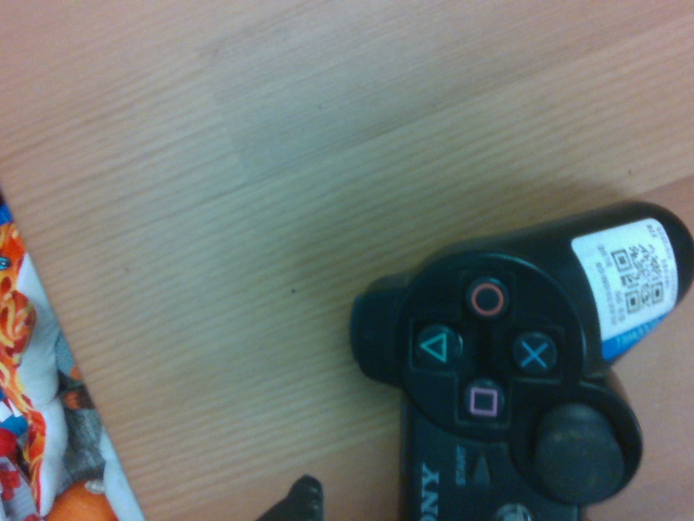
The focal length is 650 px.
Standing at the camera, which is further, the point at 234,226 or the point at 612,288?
the point at 234,226

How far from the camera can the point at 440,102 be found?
0.21 metres

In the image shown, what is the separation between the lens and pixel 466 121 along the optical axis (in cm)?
21.5

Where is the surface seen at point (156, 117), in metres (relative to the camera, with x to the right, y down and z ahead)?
(-0.062, -0.047, 0.216)

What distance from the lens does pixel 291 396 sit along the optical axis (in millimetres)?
226

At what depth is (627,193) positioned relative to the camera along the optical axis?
215 mm

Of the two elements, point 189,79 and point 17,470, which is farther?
point 17,470

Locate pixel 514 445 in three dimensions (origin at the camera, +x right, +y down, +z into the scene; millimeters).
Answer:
(40, 44, 158)

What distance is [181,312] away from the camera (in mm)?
223

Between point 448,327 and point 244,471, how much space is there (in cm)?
10.8

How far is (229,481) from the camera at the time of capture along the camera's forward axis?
22.8 centimetres

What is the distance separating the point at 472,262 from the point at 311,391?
0.304ft

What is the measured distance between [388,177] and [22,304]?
0.45 meters

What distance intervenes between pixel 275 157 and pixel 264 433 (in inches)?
3.71

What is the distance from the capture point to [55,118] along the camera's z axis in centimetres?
21.6

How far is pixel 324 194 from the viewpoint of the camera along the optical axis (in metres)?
0.22

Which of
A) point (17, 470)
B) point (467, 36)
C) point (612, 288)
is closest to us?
point (612, 288)

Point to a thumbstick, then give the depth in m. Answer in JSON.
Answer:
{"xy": [580, 453], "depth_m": 0.150}

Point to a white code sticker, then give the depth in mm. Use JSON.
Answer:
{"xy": [628, 276], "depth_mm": 162}
